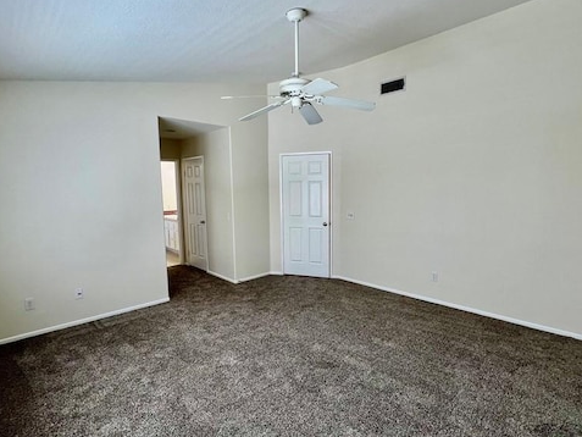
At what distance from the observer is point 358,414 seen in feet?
7.61

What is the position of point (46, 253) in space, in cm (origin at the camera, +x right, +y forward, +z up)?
(-262, 391, -38)

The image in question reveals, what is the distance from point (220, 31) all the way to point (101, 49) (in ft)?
3.33

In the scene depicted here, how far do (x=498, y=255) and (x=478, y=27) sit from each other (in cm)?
243

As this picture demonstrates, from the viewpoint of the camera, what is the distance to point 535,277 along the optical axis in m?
3.43

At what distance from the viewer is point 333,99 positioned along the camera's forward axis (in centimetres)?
286

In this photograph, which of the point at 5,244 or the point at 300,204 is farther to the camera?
the point at 300,204

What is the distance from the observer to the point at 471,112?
12.3 ft

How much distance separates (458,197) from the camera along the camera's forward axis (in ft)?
12.9

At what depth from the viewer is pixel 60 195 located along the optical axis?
12.9ft

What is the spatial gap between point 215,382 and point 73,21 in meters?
2.82

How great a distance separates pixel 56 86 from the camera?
3.84 m

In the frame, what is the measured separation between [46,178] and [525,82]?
500 cm

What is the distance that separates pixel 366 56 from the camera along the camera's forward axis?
4480 millimetres

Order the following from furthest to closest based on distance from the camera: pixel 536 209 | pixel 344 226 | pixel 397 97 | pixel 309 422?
1. pixel 344 226
2. pixel 397 97
3. pixel 536 209
4. pixel 309 422

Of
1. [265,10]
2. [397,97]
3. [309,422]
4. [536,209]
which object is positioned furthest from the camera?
[397,97]

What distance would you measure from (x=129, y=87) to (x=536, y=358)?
5.08 meters

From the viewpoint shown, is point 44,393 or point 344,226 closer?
point 44,393

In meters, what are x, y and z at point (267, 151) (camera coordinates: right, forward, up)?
(-0.36, 5.72, 1.08)

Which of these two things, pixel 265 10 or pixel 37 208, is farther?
pixel 37 208

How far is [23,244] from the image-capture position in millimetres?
3785

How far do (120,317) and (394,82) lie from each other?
445 cm

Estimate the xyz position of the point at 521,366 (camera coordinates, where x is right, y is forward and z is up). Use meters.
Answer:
(1.92, 2.79, -1.23)
